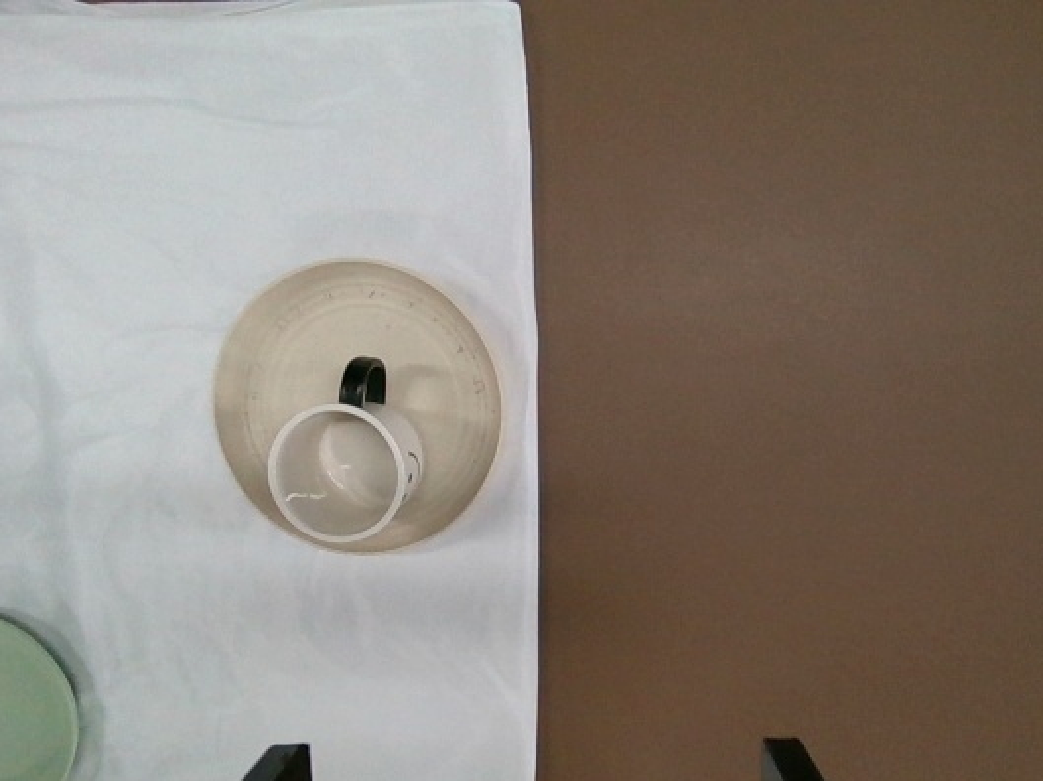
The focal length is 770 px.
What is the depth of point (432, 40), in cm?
56.6
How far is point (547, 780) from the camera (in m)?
0.646
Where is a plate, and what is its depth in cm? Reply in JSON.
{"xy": [267, 367], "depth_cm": 60.0}
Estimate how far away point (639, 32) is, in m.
0.560
